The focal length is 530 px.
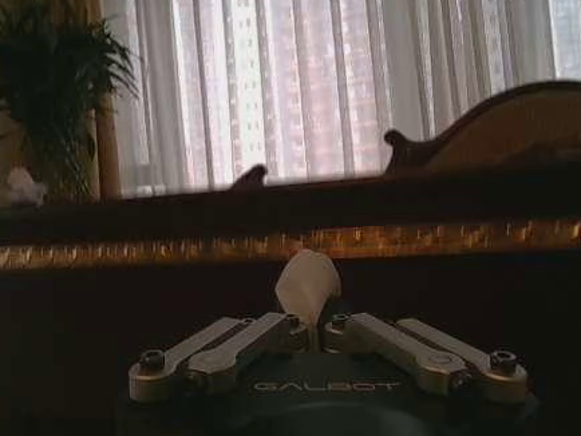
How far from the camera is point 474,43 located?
2.349m

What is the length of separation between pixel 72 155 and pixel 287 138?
3.387ft

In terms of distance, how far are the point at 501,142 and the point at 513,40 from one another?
85.5 centimetres

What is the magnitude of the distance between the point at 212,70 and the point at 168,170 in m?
0.611

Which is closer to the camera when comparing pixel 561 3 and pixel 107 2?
pixel 561 3

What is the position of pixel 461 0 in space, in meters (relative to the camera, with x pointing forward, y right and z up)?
(2.354, 0.787, 1.003)

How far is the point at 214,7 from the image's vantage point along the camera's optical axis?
2.752 metres

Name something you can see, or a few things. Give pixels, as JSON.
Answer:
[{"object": "white paper wad", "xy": [305, 281]}]

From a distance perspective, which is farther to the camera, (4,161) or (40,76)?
(4,161)

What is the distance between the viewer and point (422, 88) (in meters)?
2.439

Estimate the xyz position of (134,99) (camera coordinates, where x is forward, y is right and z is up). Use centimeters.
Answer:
(296.8, -89.9, 68.5)

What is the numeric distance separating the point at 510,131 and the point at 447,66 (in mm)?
794

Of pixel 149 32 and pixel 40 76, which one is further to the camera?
pixel 149 32

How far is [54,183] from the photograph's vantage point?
2.341 m

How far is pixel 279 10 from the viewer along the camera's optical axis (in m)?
2.635

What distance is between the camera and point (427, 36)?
94.98 inches

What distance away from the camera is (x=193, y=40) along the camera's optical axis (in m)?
2.811

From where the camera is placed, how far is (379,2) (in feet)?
8.105
